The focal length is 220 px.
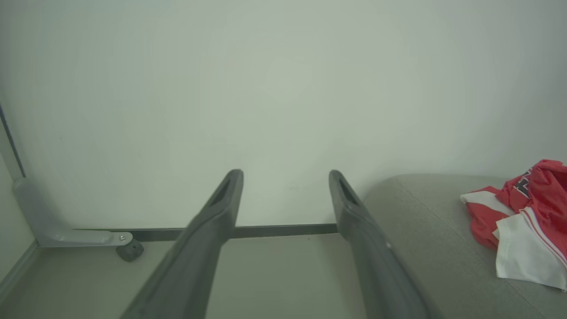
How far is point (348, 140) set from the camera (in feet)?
2.04

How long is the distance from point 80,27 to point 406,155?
0.88 meters

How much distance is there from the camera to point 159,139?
0.49m

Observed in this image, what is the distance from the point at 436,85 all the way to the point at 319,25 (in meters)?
0.40

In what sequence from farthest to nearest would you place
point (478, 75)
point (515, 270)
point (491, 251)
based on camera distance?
point (478, 75) → point (491, 251) → point (515, 270)

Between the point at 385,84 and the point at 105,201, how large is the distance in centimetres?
78.1

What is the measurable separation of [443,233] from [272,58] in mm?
545

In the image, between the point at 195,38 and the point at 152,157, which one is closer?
the point at 195,38

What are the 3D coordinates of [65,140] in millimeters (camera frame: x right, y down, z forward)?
(-465, -30, 438)

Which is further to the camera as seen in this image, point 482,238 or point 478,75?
point 478,75

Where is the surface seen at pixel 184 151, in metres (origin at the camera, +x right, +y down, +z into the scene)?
(-0.238, -0.008, 0.519)

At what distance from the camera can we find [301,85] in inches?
19.84

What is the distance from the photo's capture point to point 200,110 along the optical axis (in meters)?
0.48

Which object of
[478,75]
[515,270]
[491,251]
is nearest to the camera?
[515,270]

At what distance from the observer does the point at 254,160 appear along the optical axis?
58.0cm

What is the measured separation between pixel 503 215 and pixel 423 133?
12.74 inches

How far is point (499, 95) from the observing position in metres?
0.67

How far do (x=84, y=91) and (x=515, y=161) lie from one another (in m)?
1.51

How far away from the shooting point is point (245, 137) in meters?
0.54

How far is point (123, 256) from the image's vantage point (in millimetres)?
556

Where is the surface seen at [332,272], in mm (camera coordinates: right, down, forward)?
(157, 370, 671)

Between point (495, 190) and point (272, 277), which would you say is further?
point (272, 277)

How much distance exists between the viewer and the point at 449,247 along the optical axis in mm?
454
